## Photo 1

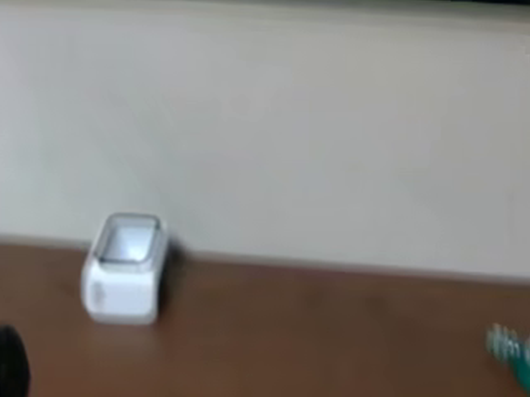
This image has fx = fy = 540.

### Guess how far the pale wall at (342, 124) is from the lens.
~71.0 centimeters

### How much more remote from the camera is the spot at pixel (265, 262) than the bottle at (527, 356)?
~20.5 centimeters

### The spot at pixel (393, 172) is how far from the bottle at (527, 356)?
~27.9 centimeters

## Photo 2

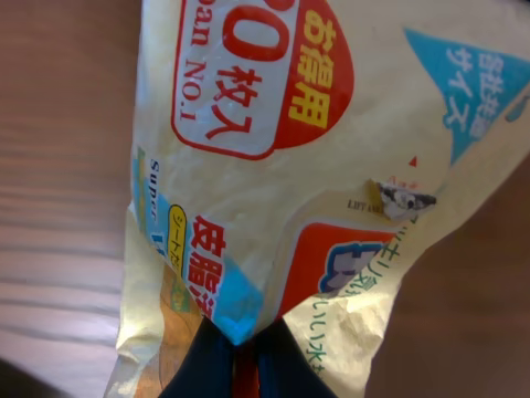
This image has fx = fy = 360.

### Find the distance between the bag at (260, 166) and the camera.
~6.9 centimeters

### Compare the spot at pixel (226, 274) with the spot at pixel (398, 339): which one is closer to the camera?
The spot at pixel (226, 274)

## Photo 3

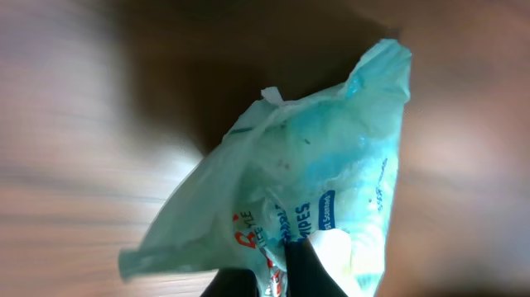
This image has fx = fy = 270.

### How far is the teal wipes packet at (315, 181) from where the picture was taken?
~8.9 centimeters

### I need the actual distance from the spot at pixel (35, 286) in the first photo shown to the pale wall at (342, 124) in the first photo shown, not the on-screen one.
~46.5 centimeters

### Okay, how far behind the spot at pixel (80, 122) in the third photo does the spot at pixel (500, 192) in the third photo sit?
~6.8 centimeters

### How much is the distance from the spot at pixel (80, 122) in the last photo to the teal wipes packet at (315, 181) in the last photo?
~7.0 centimeters

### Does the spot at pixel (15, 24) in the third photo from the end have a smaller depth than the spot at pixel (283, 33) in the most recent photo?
No

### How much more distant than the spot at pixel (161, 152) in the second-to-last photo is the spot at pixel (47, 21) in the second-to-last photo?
~7.3 centimeters

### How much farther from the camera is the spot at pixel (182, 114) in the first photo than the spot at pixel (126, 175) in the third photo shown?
64.5 centimeters

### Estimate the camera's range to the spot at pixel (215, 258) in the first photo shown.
~80.9 centimeters

